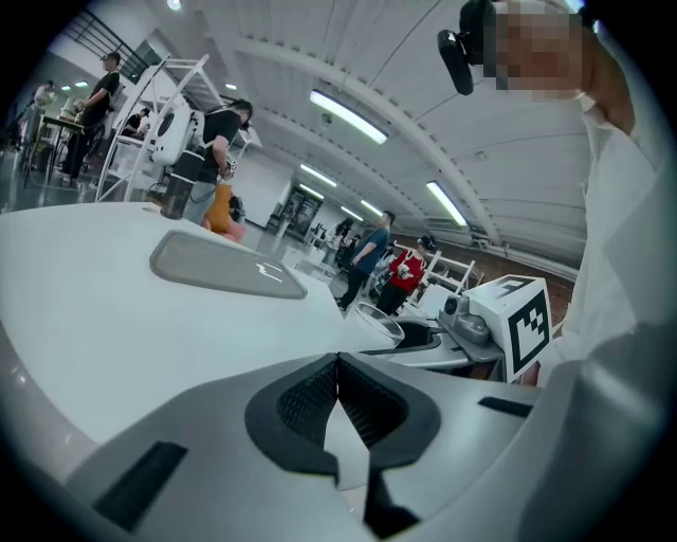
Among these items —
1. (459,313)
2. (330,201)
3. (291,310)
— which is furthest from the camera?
(330,201)

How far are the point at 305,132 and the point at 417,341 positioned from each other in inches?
172.17

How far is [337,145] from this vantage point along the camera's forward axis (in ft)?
10.319

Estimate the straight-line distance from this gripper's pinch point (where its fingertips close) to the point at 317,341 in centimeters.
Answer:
19.7

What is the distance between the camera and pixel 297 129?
289.1cm

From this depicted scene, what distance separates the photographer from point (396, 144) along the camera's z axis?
88.53 inches

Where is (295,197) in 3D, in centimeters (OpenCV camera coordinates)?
(-128.5, -228.5, 457.1)

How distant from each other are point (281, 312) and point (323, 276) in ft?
8.707

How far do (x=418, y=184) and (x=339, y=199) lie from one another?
94.50 inches

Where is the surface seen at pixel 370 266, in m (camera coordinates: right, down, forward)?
(0.518, -0.087, 2.468)

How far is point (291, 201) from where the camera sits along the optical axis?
4588 mm

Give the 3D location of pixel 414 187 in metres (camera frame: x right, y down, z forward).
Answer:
(1.777, -1.953, 3.267)

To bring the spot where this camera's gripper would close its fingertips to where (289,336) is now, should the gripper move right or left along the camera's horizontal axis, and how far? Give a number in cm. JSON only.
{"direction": "left", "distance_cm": 9.1}

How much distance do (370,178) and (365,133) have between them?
1.297m

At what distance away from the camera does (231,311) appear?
0.756 ft

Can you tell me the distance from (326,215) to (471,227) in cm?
399.3

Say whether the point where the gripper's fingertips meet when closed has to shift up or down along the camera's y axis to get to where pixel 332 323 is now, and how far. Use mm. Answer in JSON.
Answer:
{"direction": "down", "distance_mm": 73}

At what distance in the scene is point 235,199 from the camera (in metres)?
2.978

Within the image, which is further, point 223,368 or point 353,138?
point 353,138

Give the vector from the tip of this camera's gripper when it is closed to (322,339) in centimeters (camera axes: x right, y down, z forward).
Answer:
(-3.8, 7.8, 18.7)

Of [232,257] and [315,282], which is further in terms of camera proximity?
[315,282]

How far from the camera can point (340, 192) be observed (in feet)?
15.132

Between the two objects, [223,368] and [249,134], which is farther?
[249,134]

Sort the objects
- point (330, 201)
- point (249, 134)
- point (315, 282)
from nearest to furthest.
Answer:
point (315, 282) → point (249, 134) → point (330, 201)

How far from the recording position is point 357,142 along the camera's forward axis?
2720mm

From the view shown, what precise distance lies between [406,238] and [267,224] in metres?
4.612

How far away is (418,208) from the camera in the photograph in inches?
159.56
